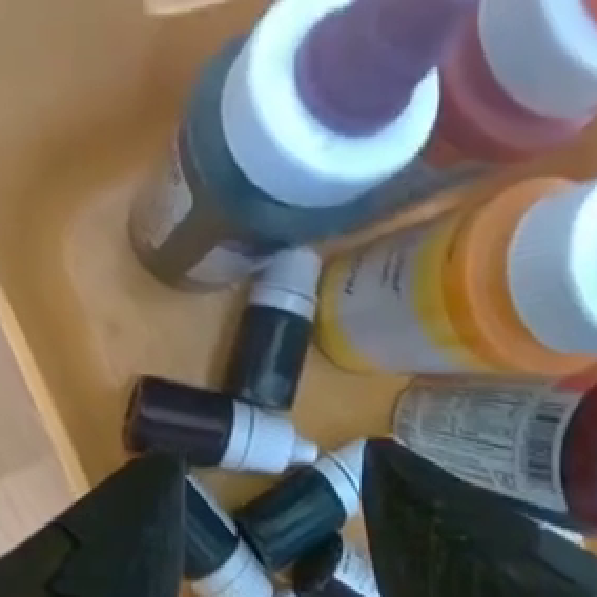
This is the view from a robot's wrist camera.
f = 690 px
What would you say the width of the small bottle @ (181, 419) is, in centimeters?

1.7 centimeters.

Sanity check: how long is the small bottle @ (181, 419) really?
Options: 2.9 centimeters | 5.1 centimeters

5.1 centimeters

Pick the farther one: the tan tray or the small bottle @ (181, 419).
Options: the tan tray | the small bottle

the small bottle

